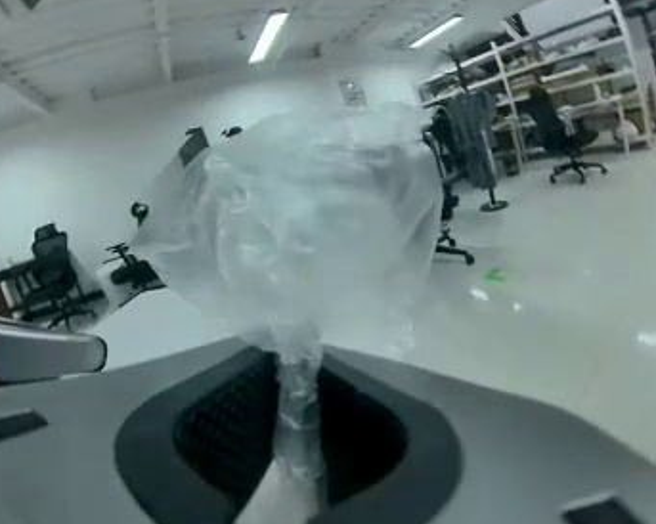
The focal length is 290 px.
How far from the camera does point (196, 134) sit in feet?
9.112

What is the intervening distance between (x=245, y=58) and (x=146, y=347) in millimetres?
4261

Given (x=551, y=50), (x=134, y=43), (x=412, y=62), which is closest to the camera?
(x=134, y=43)

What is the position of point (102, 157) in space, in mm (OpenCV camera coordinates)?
(-2971, -1230, 2937)

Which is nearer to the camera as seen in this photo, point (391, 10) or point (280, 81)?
point (391, 10)

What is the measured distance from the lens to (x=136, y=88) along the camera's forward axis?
290.1 centimetres

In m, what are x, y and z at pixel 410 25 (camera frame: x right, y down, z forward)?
(1.459, -3.707, 3.594)

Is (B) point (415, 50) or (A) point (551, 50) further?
(B) point (415, 50)

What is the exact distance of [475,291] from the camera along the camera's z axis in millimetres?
1619

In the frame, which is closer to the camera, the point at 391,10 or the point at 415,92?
the point at 391,10

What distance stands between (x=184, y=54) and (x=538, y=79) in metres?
4.773

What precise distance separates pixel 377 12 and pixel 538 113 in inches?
101.47

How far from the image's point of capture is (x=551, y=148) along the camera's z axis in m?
2.551

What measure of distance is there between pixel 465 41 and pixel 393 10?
1810mm

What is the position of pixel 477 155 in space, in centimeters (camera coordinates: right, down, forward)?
(145.5, -94.9, 249.4)

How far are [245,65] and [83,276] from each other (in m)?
3.782

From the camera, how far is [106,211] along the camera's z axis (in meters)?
3.108

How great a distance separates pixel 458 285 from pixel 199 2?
10.695ft

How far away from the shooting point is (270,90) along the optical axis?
3652mm

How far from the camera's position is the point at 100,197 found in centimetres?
303.8

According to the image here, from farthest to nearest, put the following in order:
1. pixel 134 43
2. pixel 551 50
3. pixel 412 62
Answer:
pixel 412 62, pixel 551 50, pixel 134 43

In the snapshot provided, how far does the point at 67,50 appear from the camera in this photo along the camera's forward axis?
1673mm

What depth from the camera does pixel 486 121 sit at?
2.311 meters
